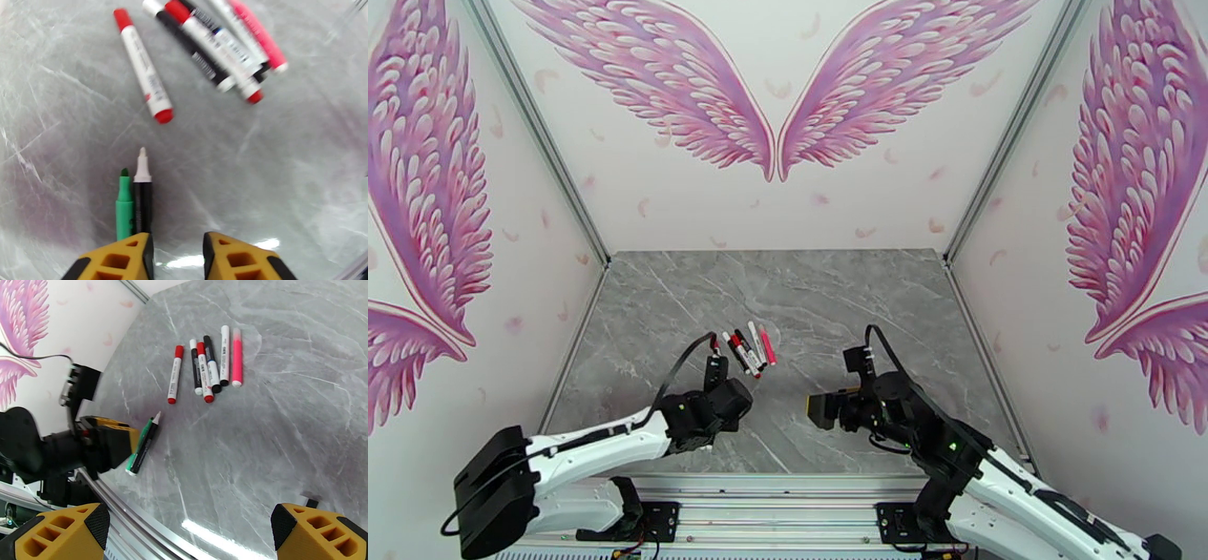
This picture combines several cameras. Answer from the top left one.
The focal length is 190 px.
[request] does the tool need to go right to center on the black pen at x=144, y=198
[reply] no
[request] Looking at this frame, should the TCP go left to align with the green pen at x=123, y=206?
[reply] yes
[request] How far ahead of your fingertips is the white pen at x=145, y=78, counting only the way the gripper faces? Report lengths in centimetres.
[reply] 10.1 centimetres.
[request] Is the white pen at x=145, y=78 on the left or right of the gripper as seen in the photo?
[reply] Easy: left.
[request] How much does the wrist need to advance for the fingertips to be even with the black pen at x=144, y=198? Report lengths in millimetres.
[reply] Approximately 49 millimetres.
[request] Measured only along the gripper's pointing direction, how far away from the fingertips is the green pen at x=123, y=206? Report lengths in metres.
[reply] Around 0.043 metres to go.
